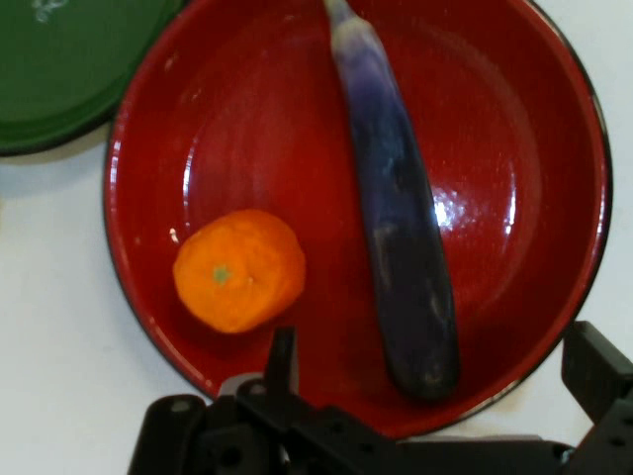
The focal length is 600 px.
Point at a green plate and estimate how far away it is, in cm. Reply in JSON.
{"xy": [71, 53], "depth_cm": 34.6}
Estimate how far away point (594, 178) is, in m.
0.28
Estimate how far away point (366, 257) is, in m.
0.32
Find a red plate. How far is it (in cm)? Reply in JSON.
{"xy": [231, 123], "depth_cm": 33.2}
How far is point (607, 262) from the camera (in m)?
0.30
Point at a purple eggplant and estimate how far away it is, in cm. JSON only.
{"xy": [411, 279], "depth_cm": 28.2}
